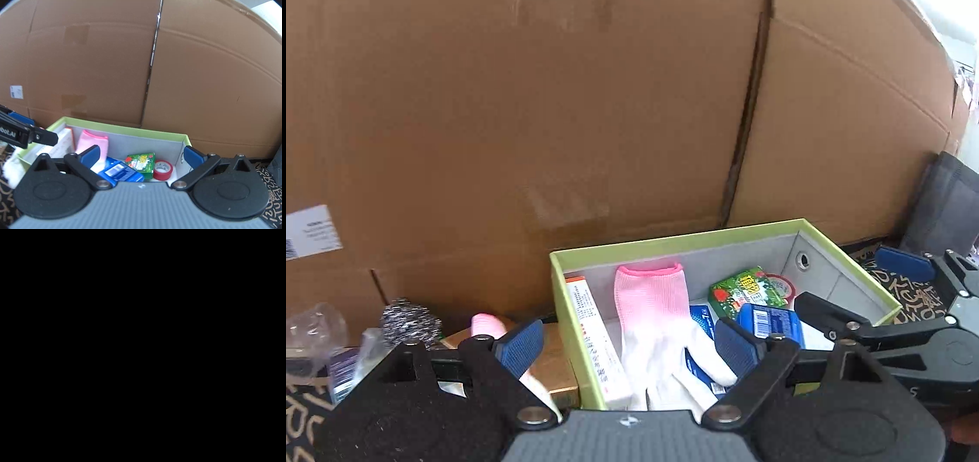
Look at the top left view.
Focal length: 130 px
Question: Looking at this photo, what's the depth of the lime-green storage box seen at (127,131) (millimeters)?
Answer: 228 mm

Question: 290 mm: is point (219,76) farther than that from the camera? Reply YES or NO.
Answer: NO

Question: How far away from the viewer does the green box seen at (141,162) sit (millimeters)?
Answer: 218 mm

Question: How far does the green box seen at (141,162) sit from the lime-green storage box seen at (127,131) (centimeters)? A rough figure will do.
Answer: 6 cm

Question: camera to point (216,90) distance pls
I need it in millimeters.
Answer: 217 mm

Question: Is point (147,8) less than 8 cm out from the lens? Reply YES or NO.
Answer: NO

